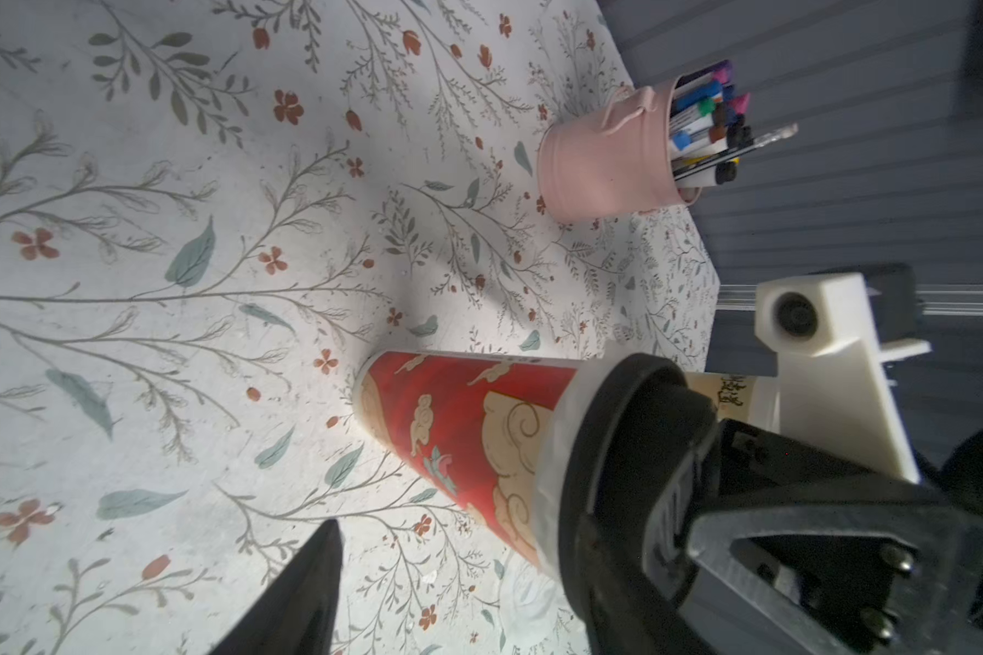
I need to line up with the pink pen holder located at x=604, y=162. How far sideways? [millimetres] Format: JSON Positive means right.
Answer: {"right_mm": 123}
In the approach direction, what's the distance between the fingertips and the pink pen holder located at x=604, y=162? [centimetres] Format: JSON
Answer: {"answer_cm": 26.8}
